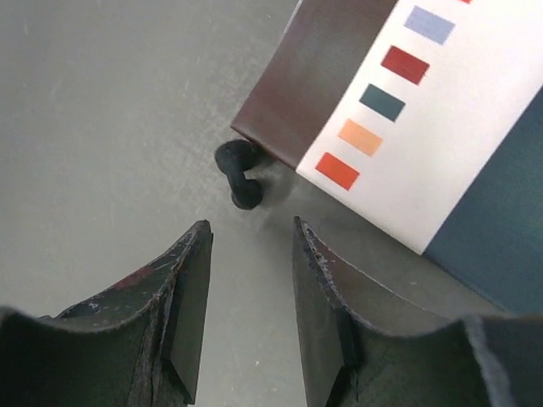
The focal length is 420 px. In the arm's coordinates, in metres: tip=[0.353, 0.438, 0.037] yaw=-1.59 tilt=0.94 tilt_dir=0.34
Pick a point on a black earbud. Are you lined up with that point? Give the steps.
Black earbud: at (239, 156)
Where the gripper would land if lowered vertically: (269, 224)
Gap right in the picture ~ -0.006 m
Gap up in the picture ~ 0.026 m
Picture right, in the arm's axes = (cos(yaw), sin(yaw)) = (cos(-1.59), sin(-1.59)) = (-0.019, -1.000)
Picture up, in the arm's axes = (-sin(yaw), cos(yaw)) = (1.000, -0.019)
Move = gap right * picture right + gap up * picture up = -0.006 * (-0.019, -1.000) + 0.026 * (1.000, -0.019) = (0.026, 0.006) m
Goal = tip + move = (0.353, 0.438) + (0.026, 0.006) = (0.379, 0.444) m
Length of the move = sqrt(0.026**2 + 0.006**2) = 0.027 m
Lined up (within 0.02 m)? 0.027 >= 0.02, so no
